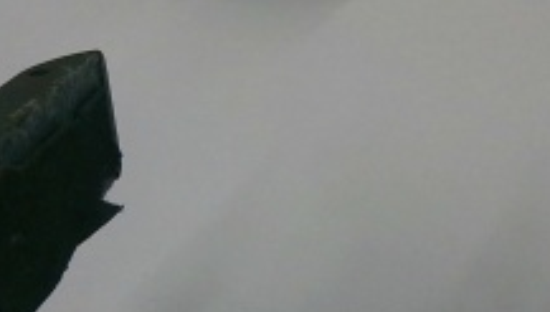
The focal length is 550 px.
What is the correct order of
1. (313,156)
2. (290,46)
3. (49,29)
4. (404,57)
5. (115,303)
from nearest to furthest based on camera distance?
(115,303), (313,156), (404,57), (290,46), (49,29)

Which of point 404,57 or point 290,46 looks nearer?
point 404,57

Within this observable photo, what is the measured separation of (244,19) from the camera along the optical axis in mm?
267

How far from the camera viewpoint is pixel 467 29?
22.5 centimetres

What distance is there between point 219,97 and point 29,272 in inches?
6.14

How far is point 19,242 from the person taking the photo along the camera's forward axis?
76mm

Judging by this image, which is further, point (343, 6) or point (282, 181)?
point (343, 6)

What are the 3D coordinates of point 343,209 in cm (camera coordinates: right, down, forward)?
(2.2, 1.7, 17.7)

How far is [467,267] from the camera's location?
153 millimetres

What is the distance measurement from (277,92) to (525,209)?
0.348 ft

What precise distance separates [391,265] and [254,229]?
0.045m

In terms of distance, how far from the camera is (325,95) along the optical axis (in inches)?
8.52

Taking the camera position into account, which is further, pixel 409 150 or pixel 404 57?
pixel 404 57

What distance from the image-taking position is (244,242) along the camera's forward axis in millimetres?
177

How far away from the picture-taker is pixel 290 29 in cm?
25.3

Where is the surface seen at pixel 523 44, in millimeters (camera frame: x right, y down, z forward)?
(101, -45, 211)

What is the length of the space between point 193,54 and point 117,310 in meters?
0.125

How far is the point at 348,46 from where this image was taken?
0.235 m

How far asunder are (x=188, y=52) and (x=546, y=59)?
156 mm

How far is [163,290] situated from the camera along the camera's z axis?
0.172 m

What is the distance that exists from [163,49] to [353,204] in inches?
5.25

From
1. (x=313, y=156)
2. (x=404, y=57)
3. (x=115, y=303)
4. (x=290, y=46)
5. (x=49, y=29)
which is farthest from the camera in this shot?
(x=49, y=29)

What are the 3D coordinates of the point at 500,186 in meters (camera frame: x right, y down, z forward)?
(0.071, 0.010, 0.168)
